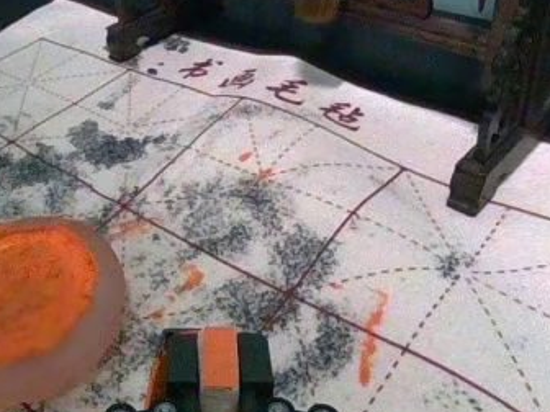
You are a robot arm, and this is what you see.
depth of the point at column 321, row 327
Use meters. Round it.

0.25 m

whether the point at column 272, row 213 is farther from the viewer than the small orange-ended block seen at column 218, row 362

Yes

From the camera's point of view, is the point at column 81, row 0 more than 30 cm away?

Yes

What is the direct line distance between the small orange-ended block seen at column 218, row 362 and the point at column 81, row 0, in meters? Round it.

0.42 m

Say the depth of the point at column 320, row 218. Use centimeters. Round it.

29 cm

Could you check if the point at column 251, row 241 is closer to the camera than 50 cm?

Yes

